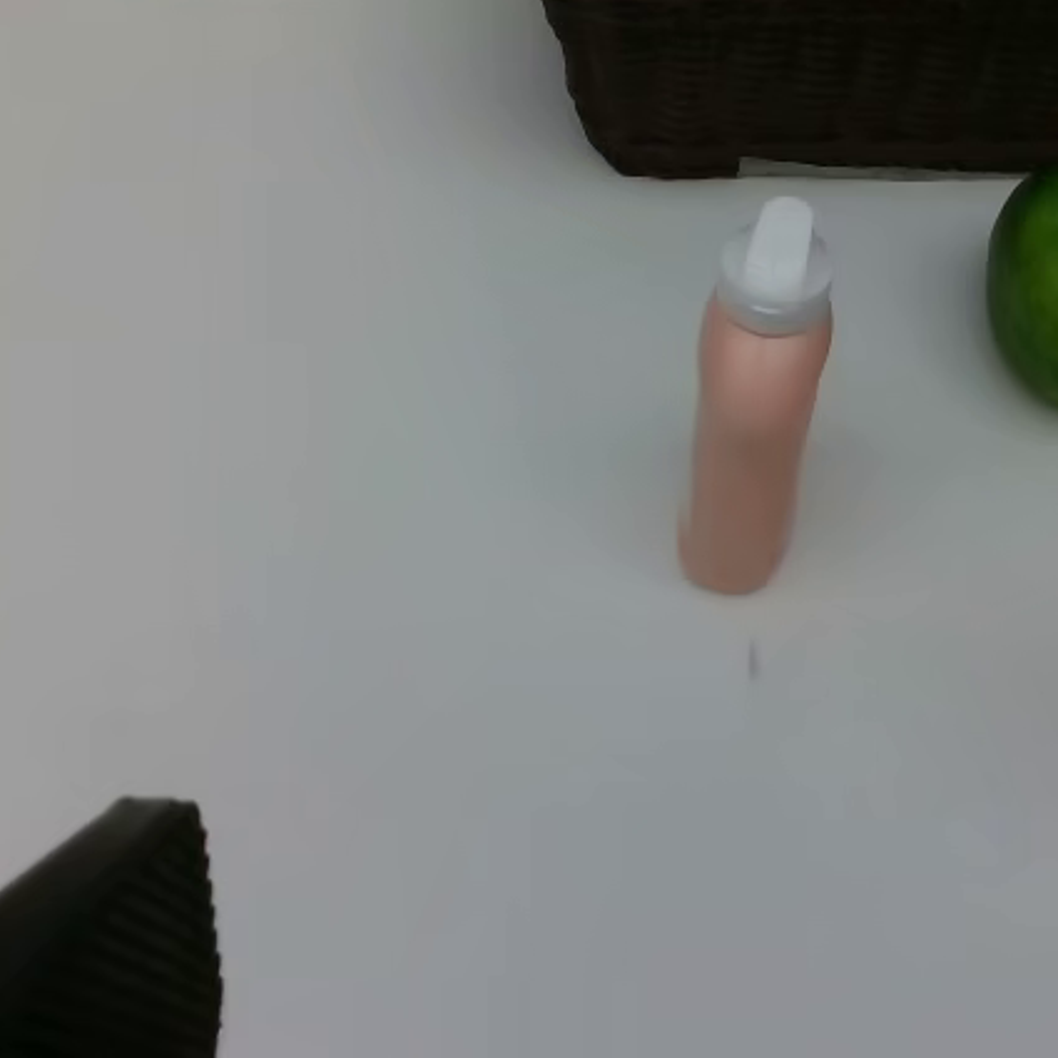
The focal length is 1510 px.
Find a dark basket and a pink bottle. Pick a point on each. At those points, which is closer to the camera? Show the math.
Dark basket: pixel (822, 13), depth ≈ 46.9 cm
Pink bottle: pixel (765, 322), depth ≈ 35.2 cm
Depths: 35.2 < 46.9
Answer: pink bottle
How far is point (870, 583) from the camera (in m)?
0.439
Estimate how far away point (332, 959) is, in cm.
36.6
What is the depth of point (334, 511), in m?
0.442
